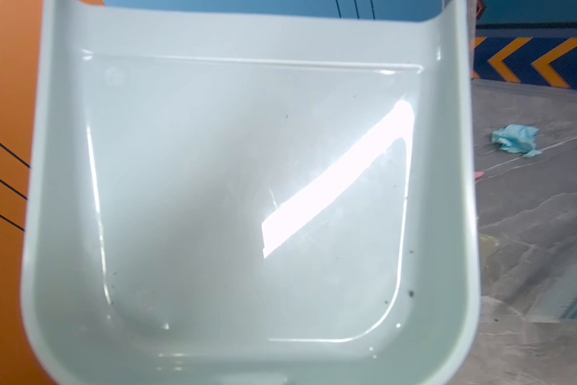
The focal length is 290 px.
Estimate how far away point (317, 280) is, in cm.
9.7
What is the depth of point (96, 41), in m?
0.096
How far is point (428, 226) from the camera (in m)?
0.095
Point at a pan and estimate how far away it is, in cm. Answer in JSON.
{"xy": [245, 204], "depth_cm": 9.8}
